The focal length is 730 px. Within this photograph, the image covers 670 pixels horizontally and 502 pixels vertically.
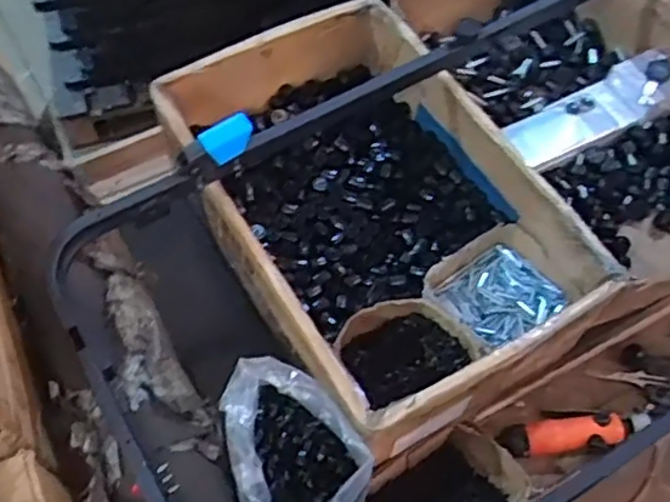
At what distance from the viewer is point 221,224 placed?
85.6cm

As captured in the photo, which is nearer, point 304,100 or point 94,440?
point 94,440

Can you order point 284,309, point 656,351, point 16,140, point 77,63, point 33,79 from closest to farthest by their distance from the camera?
point 284,309, point 16,140, point 656,351, point 77,63, point 33,79

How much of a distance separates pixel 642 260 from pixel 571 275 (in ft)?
0.578

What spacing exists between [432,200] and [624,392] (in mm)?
349

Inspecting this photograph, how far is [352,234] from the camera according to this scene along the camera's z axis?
961 millimetres

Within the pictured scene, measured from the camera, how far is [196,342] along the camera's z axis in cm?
120.2

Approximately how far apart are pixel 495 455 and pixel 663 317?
0.317 metres

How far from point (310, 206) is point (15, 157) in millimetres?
372

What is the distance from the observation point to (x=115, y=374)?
692mm

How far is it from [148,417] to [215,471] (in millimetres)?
88

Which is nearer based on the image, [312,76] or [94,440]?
[94,440]

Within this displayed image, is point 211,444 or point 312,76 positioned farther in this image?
point 312,76

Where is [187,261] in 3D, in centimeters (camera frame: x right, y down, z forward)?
(-22.7, 1.6, 111.3)

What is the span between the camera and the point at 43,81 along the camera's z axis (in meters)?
2.050

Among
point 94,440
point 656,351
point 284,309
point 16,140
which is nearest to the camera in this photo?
point 94,440

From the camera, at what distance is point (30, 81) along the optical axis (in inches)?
79.87

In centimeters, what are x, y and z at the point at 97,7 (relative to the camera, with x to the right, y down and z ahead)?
(-56.5, -57.9, 172.4)

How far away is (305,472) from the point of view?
0.749m

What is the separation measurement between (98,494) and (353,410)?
0.813ft

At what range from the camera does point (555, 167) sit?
0.983 m

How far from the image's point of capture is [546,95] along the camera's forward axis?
110.5 centimetres

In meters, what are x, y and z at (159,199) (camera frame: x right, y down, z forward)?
(-0.187, -0.055, 0.772)
